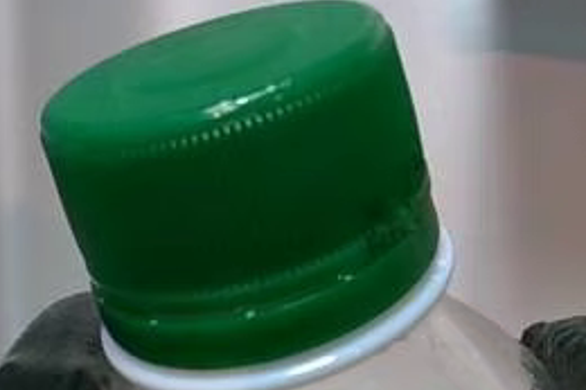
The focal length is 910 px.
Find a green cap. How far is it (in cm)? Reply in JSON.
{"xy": [237, 165], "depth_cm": 6.2}
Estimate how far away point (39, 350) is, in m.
0.077
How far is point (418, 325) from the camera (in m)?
0.075
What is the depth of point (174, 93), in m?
0.065
